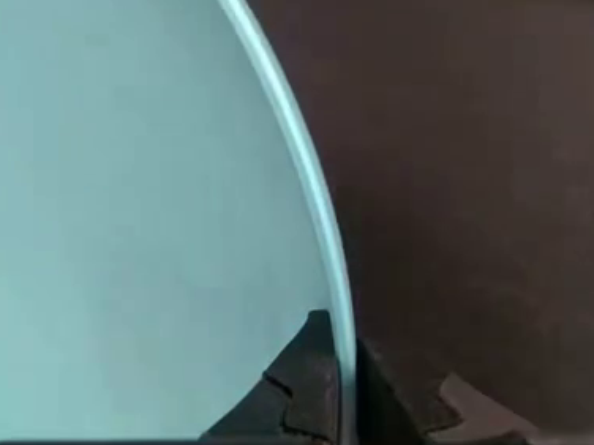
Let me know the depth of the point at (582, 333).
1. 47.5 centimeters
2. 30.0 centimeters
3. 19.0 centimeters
3. 19.0 centimeters
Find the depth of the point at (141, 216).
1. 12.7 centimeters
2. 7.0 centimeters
1. 12.7 centimeters
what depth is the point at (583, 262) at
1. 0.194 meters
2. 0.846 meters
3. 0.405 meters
1. 0.194 meters
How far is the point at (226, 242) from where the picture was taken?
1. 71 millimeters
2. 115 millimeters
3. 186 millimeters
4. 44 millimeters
2. 115 millimeters
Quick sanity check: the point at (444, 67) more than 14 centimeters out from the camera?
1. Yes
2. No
1. Yes
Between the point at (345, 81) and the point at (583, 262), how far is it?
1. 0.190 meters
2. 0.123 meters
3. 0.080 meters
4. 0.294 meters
2. 0.123 meters
